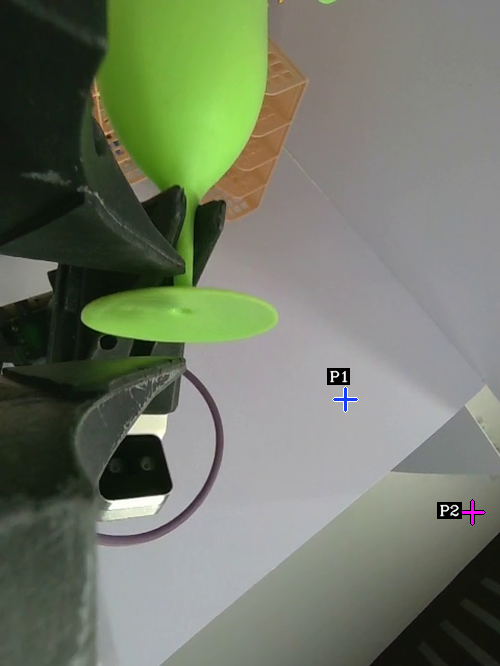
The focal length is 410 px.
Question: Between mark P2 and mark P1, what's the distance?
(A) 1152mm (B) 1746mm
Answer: B

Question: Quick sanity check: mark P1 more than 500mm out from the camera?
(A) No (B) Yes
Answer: B

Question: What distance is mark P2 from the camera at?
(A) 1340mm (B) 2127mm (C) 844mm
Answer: B

